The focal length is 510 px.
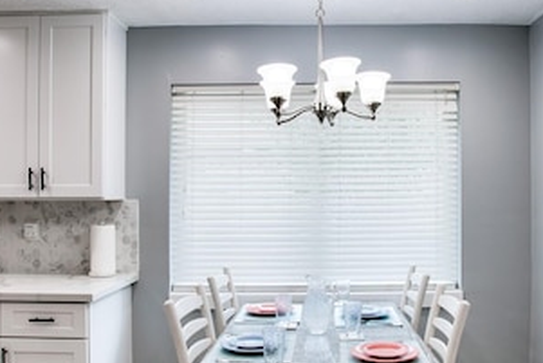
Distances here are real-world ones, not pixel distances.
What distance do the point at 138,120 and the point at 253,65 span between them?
2.72 feet

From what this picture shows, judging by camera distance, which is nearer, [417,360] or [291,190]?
[417,360]

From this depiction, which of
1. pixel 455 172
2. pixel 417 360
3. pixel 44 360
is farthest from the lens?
pixel 455 172

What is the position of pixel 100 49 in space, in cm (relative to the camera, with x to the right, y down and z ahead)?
(-99, -77, 316)

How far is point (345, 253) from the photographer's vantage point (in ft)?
11.0

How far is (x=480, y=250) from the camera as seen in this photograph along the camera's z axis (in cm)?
318

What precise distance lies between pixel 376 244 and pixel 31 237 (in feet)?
7.34

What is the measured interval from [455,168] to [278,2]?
1531mm

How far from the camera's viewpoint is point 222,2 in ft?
9.85

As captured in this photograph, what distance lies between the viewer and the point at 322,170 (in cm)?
337

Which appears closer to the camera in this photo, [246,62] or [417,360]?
[417,360]

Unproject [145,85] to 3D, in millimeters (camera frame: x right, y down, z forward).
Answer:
(-802, -617, 3459)

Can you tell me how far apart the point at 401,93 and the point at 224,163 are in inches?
49.5

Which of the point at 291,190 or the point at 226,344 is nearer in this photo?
the point at 226,344

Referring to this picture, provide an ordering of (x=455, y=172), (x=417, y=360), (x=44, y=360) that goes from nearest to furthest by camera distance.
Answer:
(x=417, y=360) < (x=44, y=360) < (x=455, y=172)

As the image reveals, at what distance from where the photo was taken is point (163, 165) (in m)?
3.42

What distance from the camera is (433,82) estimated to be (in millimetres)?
3267

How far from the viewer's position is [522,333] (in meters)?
3.14

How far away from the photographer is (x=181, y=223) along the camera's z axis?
11.3 feet

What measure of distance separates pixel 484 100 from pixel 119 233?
252 centimetres

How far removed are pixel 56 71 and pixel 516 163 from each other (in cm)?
289

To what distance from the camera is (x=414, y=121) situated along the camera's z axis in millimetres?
3324

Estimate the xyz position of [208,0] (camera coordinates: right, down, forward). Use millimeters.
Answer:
(-340, -1015, 2985)
